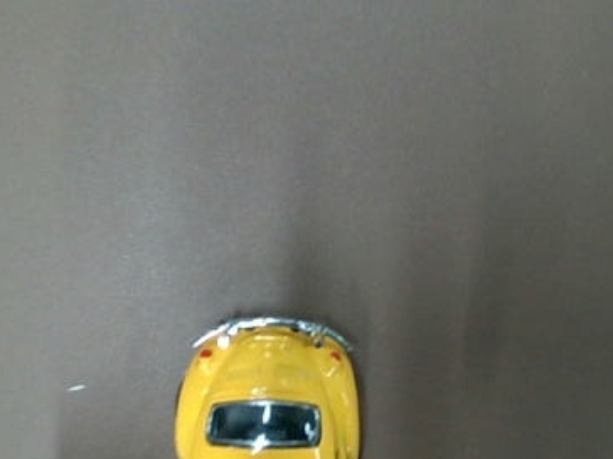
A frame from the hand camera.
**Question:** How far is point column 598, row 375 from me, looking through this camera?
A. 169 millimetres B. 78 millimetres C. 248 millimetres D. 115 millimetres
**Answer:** A

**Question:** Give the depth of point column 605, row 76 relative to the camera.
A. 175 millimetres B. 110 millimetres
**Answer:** A

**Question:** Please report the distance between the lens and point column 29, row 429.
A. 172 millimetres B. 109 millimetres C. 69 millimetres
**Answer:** A

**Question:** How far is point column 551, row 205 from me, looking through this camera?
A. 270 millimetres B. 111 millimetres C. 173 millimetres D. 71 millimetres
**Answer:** C

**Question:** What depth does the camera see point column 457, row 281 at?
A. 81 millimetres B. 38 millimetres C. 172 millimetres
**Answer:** C

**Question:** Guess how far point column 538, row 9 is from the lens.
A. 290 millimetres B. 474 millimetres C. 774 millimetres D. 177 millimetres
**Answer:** D

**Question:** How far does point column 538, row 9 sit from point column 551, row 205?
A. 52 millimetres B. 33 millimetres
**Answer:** A

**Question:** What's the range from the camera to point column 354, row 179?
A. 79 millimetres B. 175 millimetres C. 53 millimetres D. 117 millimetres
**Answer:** B

